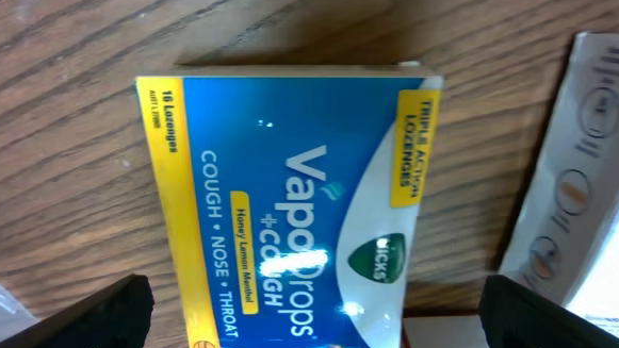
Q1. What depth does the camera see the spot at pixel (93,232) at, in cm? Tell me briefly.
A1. From the lens, the spot at pixel (93,232) is about 14 cm away.

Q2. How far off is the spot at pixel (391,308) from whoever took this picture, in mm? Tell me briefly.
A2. The distance between the lens and the spot at pixel (391,308) is 121 mm.

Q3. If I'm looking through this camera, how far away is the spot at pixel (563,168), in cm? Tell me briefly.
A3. From the lens, the spot at pixel (563,168) is about 11 cm away.

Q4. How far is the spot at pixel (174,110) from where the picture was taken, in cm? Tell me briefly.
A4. The estimated depth of the spot at pixel (174,110) from the camera is 9 cm.

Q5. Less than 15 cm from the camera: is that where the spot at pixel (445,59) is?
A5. Yes

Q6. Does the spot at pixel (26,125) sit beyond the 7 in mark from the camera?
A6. No

